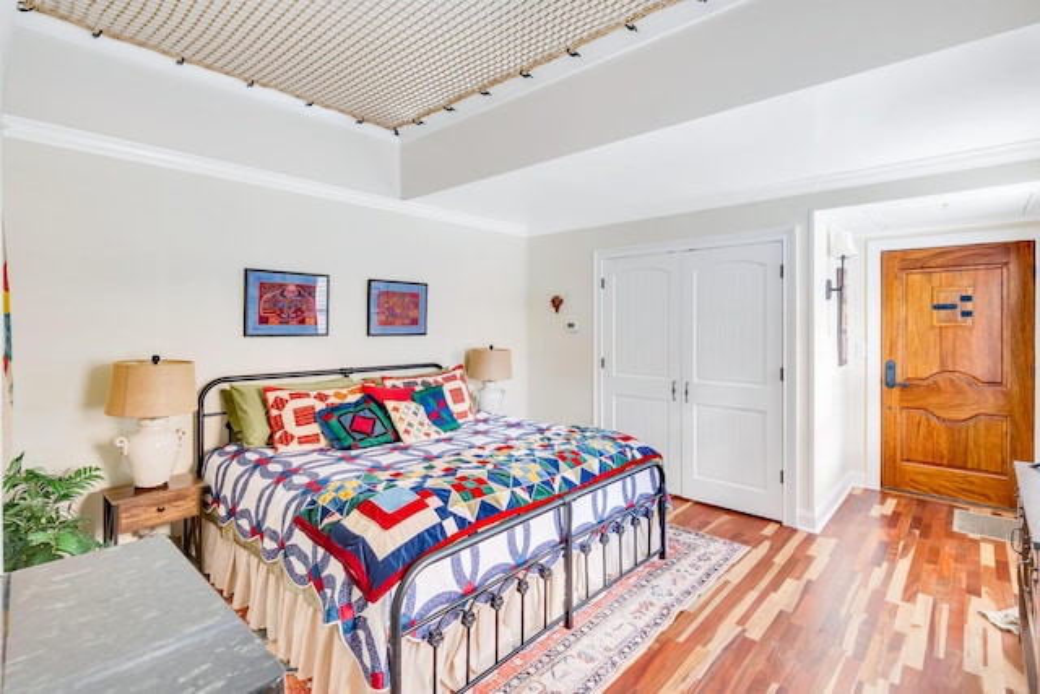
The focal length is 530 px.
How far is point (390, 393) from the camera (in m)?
3.34
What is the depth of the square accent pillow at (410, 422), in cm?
319.9
